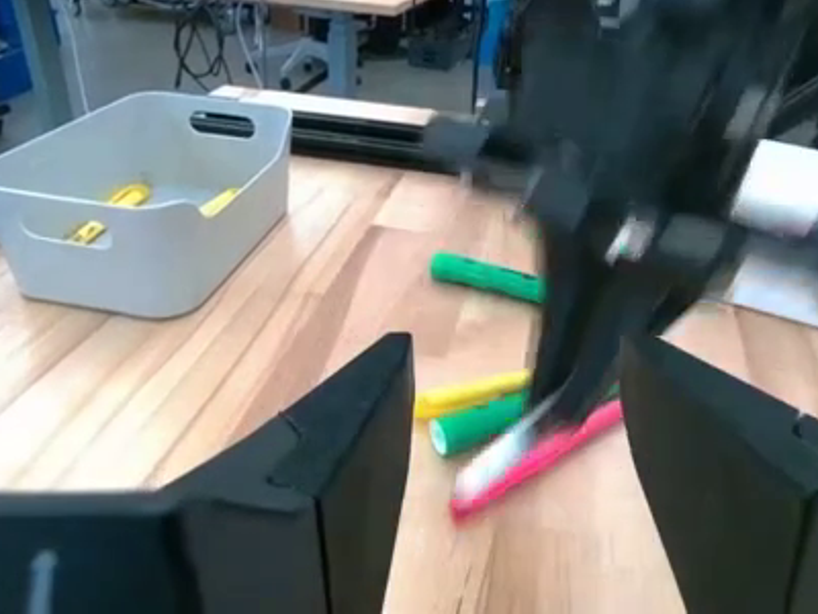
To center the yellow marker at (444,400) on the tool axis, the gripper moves 0.020 m to the left and 0.143 m down.
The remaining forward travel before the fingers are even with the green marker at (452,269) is 0.334 m.
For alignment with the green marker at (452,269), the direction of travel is left.
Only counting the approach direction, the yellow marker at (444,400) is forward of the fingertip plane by 0.215 m.
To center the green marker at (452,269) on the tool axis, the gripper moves 0.017 m to the left and 0.114 m down.
